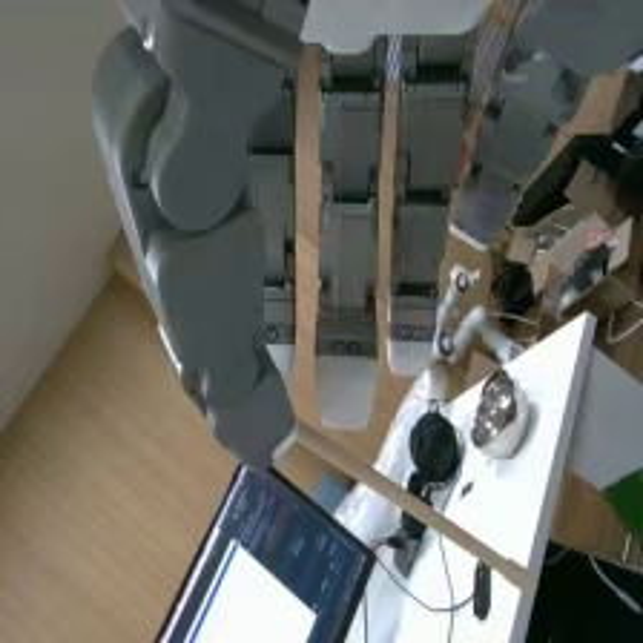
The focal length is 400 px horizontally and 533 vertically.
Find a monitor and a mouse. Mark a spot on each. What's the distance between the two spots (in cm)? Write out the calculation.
Monitor: at (271, 566), depth ≈ 79.9 cm
Mouse: at (486, 598), depth ≈ 53.5 cm
Gap across the image ≈ 34.4 cm
Depth gap = 79.9 − 53.5 = 26.4 cm
Total distance = √(gap across the image² + depth gap²) = √(34.4² + 26.4²) = 43.4 cm
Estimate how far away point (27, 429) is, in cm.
235.0
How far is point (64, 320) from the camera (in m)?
2.373
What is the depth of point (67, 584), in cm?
218.0
